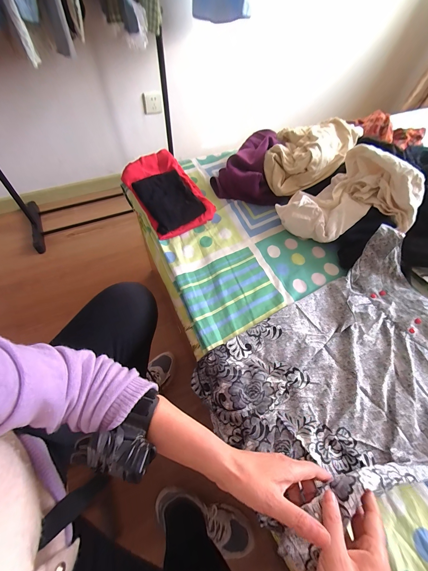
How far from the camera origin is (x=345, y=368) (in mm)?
439

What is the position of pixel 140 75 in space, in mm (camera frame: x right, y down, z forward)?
(-306, -872, 986)

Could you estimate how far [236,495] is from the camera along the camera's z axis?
0.263 metres

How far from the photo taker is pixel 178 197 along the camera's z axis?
25.06 inches

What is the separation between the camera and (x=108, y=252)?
1191mm

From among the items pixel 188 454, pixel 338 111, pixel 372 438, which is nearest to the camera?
pixel 188 454

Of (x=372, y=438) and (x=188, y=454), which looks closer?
(x=188, y=454)

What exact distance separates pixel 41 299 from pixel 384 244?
4.115 ft

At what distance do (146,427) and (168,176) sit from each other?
2.032 ft

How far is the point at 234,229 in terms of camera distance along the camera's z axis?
2.068 ft

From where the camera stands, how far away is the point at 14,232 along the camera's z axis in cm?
123.0

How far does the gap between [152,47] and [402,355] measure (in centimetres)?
114.6

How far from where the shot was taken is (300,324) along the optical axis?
48.2 cm

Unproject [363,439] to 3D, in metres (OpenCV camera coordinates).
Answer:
(0.240, 0.247, 0.382)

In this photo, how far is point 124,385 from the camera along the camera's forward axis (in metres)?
0.306

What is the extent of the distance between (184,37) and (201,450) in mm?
1513

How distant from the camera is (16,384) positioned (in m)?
0.229

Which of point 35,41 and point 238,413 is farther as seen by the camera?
point 35,41

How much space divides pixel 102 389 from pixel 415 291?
639mm

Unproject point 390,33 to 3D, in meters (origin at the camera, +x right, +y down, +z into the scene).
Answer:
(1.136, -1.622, 1.529)

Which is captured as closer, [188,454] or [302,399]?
[188,454]

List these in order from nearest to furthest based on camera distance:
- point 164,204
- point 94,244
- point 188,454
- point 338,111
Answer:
point 188,454
point 164,204
point 94,244
point 338,111

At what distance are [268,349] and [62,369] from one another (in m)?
0.333
